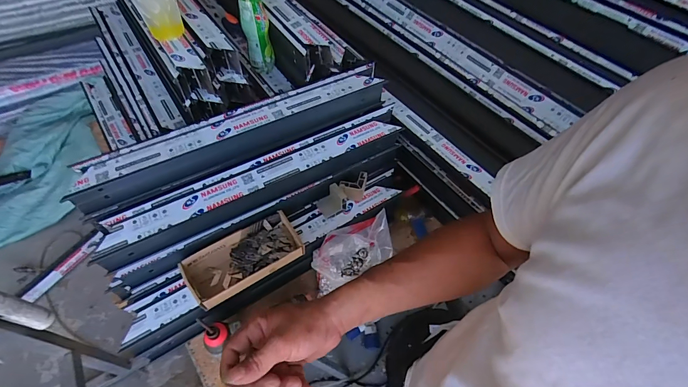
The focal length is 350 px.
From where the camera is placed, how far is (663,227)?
0.19m

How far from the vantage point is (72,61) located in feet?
5.18

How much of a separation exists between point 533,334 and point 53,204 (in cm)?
180.8

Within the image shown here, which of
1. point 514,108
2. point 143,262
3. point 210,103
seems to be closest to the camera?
point 143,262

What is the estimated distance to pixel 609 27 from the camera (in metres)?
0.71

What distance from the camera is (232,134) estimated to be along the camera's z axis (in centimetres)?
60.2

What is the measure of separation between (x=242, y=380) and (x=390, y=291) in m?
0.18

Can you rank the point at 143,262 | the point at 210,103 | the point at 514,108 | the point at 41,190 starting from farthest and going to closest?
the point at 41,190, the point at 514,108, the point at 210,103, the point at 143,262

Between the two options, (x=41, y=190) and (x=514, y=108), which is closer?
(x=514, y=108)

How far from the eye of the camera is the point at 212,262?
62.7 centimetres

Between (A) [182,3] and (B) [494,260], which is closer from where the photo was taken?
(B) [494,260]

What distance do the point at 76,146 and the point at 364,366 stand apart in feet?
4.94

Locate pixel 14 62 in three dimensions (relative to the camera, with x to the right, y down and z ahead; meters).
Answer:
(-1.429, -0.569, 1.518)

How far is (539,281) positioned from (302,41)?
59.4 centimetres

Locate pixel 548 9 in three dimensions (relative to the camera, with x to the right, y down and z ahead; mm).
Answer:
(444, -401, 761)

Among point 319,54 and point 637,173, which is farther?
point 319,54

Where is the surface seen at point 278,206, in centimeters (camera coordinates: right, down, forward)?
(-12.4, 2.4, 66.6)

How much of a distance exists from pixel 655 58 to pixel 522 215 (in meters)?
0.59

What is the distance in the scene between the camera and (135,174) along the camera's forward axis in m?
0.56

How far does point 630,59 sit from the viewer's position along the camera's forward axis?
0.69 m

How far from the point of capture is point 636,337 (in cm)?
18.3

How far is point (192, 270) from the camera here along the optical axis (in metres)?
0.61

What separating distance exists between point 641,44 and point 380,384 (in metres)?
1.17
